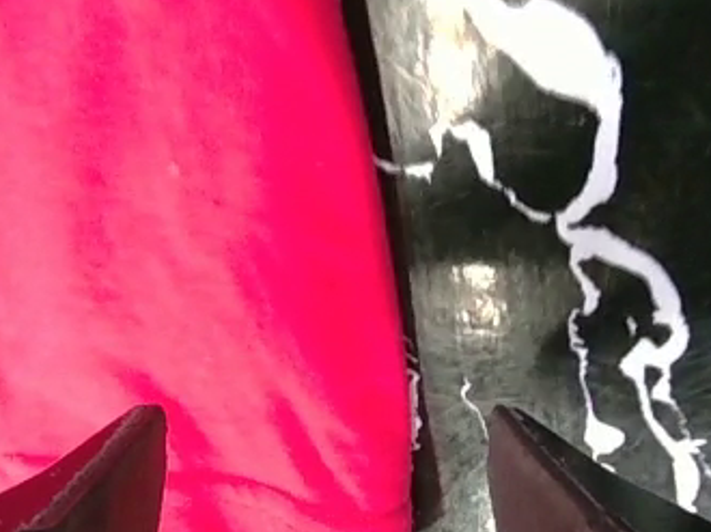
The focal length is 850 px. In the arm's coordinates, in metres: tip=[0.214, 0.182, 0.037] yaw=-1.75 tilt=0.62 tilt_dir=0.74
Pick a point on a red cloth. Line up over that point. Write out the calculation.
Red cloth: at (16, 48)
Spot straight below the gripper: (373, 374)
Error right in the picture ≈ -0.079 m
Error up in the picture ≈ 0.055 m
Picture right, in the arm's axes = (cos(yaw), sin(yaw)) = (cos(-1.75), sin(-1.75)) = (-0.178, -0.984)
Picture up, in the arm's axes = (-sin(yaw), cos(yaw)) = (0.984, -0.178)
Move = error right × picture right + error up × picture up = -0.079 × (-0.178, -0.984) + 0.055 × (0.984, -0.178) = (0.068, 0.068) m
Goal = tip + move = (0.214, 0.182) + (0.068, 0.068) = (0.282, 0.250) m
Distance to move = √(0.068² + 0.068²) = 0.096 m
Lined up before moving (within 0.02 m)? 0.096 ≥ 0.02, so no
